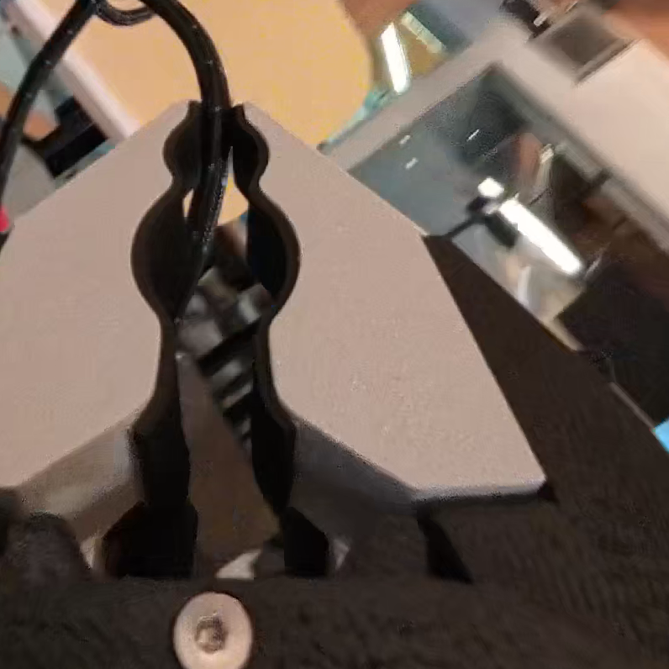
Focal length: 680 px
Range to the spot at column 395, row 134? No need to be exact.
From where the picture was taken, the spot at column 395, row 134 is about 4.2 m away.
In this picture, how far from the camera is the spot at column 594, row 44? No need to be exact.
In this image, the depth of the spot at column 594, row 44 is roughly 4.0 m.
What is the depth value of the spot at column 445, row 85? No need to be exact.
The spot at column 445, row 85 has a depth from the camera of 4.2 m.
